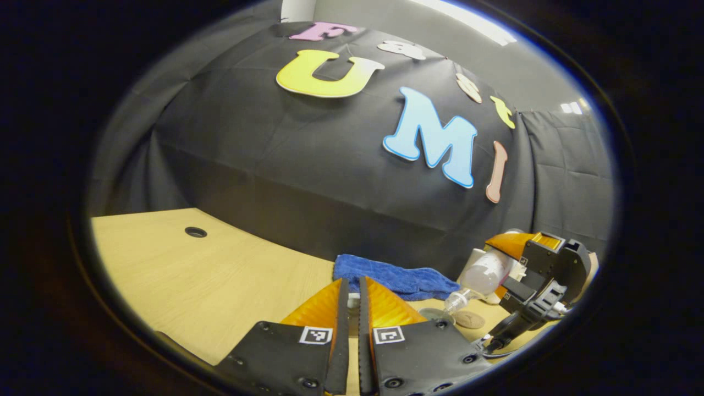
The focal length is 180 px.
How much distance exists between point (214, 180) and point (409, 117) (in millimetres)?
676

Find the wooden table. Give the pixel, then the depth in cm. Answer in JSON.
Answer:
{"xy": [220, 280], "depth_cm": 19.8}

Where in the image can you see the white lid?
(353, 301)

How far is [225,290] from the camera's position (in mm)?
183

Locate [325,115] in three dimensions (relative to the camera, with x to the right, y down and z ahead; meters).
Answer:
(-0.079, -0.295, 0.461)

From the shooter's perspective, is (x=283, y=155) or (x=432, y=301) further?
(x=283, y=155)

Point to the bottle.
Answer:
(484, 278)

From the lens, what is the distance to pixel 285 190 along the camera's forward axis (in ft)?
1.504

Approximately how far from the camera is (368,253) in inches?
19.69

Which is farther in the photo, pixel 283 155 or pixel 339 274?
pixel 283 155

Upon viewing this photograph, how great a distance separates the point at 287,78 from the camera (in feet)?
1.362

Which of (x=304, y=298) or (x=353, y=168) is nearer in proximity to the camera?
(x=304, y=298)

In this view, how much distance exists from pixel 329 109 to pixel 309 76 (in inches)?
6.81

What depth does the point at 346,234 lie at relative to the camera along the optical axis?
490mm

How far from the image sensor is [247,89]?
409mm

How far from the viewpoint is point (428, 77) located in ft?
1.758

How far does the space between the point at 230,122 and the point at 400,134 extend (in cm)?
55.1

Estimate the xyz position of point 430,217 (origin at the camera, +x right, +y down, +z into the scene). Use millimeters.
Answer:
(252, 54, 521)

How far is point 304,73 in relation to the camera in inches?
16.74

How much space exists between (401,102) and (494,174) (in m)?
0.527
